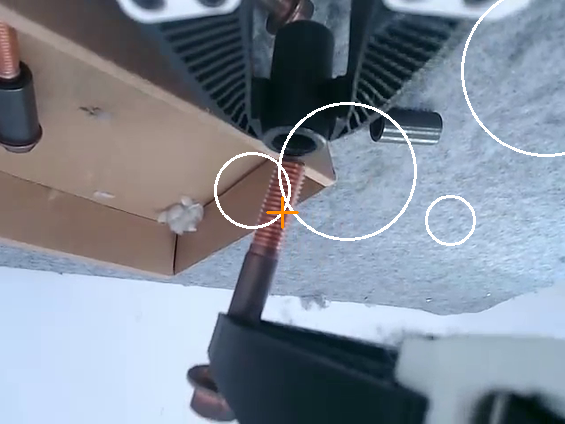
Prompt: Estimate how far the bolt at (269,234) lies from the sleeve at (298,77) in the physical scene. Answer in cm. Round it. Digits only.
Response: 4

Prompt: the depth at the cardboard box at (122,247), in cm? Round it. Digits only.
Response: 26

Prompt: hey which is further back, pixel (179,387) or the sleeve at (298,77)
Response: pixel (179,387)

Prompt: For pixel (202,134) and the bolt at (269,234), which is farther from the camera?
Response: pixel (202,134)

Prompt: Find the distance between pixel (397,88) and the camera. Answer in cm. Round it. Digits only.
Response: 9

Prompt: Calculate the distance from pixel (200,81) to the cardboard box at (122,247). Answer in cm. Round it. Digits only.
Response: 19

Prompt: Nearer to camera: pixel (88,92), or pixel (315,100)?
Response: pixel (315,100)

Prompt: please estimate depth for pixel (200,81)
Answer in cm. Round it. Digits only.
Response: 9

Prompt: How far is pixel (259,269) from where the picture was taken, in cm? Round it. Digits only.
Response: 10

